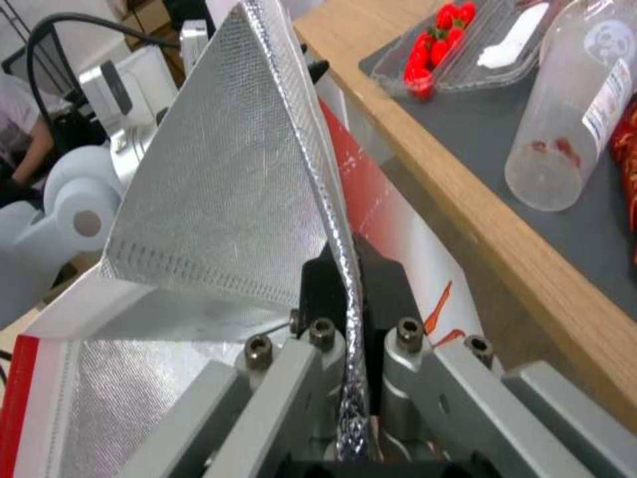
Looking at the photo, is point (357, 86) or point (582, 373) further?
point (357, 86)

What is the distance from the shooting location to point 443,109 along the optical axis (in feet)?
1.30

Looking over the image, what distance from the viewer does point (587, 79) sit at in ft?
0.80

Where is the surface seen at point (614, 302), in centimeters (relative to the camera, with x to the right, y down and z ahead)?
(19.7, 3.1, 21.3)

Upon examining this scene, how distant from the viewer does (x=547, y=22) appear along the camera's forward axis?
0.38 meters

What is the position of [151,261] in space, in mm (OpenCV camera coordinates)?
(-86, 8, 163)

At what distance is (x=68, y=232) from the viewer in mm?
335

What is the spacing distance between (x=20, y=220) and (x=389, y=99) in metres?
0.45

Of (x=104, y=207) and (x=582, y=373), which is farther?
(x=104, y=207)

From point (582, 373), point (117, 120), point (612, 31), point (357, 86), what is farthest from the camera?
point (357, 86)

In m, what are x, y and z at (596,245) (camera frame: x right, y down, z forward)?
(0.206, 0.003, 0.238)

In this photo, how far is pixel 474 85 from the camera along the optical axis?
13.61 inches

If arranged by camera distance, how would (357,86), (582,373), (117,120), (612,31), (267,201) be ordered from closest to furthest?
(267,201) < (582,373) < (612,31) < (117,120) < (357,86)

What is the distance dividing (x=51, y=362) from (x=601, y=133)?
383mm

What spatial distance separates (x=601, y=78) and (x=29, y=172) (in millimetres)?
1870

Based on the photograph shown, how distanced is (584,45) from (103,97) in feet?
1.39

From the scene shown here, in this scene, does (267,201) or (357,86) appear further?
(357,86)

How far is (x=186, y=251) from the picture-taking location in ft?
0.56

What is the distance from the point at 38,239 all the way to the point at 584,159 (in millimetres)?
503

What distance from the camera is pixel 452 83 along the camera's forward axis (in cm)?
38.7

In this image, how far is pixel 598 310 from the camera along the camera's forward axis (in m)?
0.21

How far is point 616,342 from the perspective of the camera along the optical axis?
200mm

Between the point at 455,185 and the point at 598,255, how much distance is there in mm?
122
